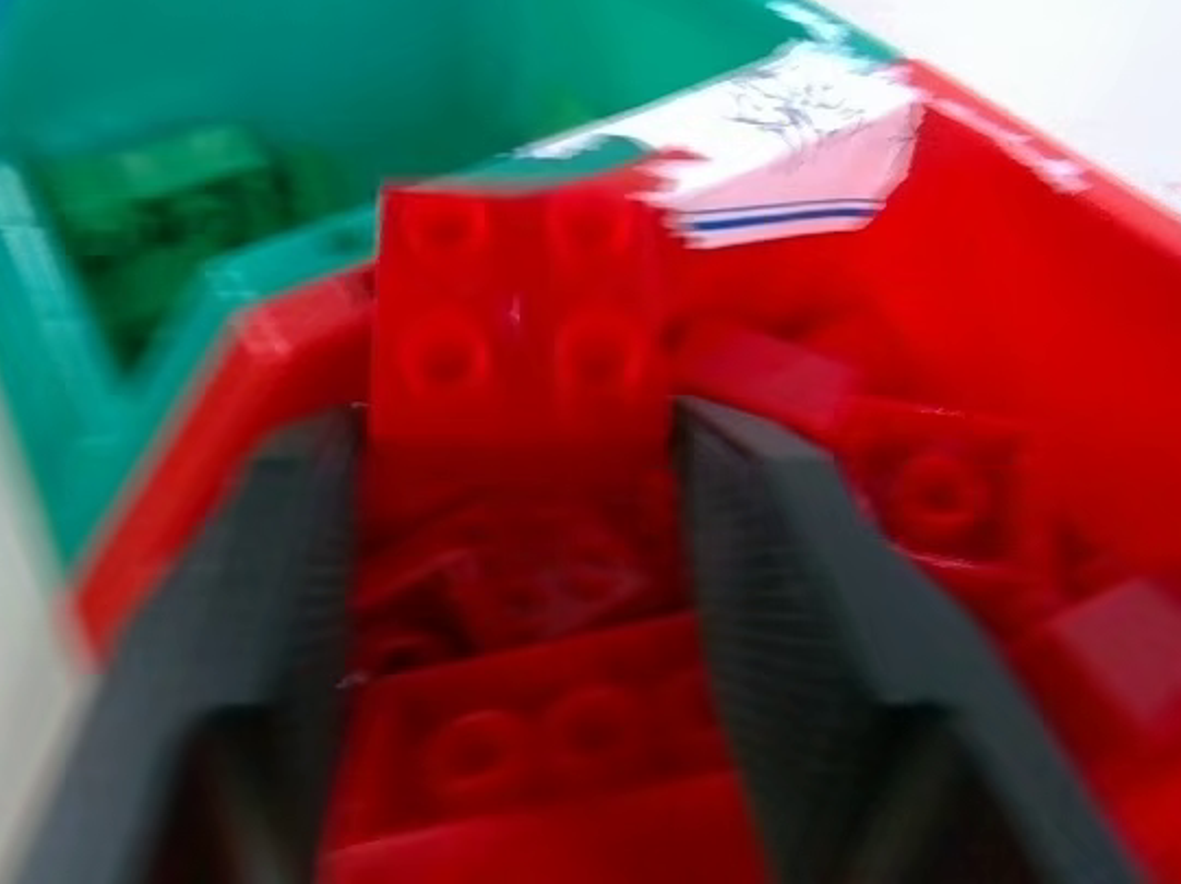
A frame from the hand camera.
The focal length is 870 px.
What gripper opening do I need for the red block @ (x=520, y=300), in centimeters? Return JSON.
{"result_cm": 3.1}
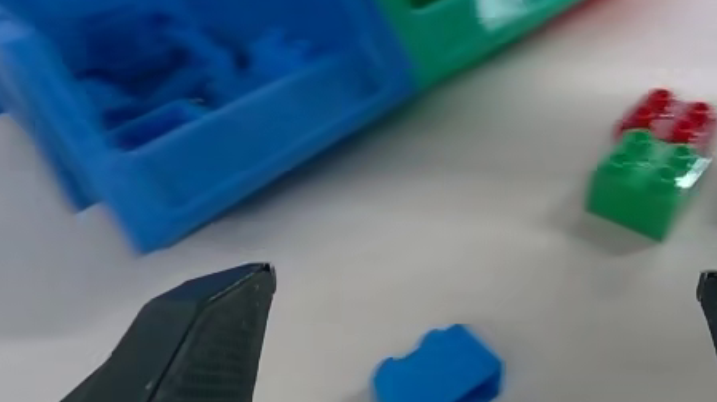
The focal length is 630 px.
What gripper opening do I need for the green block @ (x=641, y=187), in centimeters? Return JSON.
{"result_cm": 3.2}
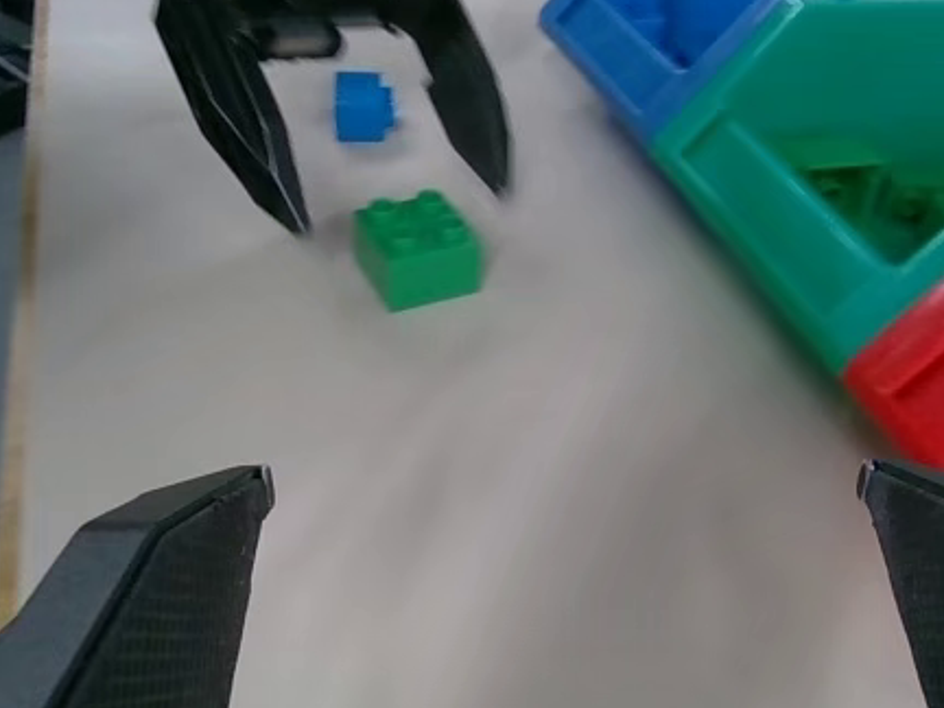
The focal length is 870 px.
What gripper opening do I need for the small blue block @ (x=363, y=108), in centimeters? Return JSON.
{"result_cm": 2.2}
